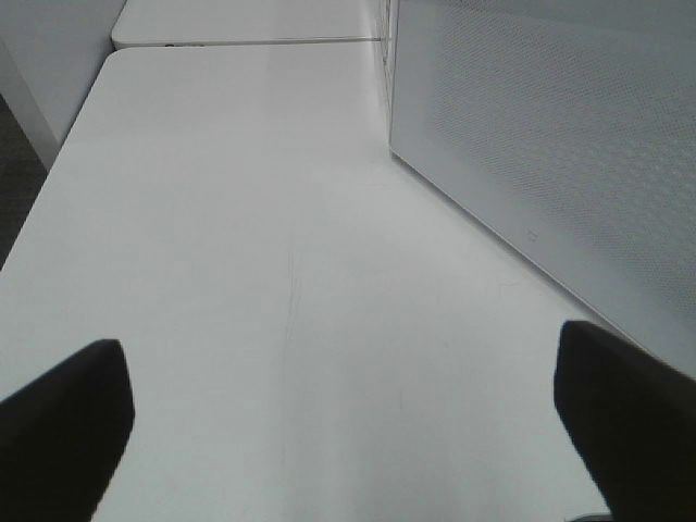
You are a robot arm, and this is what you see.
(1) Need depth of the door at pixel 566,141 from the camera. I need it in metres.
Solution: 0.358 m
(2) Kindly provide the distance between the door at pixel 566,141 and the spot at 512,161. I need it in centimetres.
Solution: 5.2 cm
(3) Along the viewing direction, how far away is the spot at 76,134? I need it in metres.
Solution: 0.579 m
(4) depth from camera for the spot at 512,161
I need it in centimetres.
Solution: 40.6 cm
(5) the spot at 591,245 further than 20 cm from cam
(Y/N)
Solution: Y
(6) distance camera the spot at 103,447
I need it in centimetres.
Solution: 10.8 cm
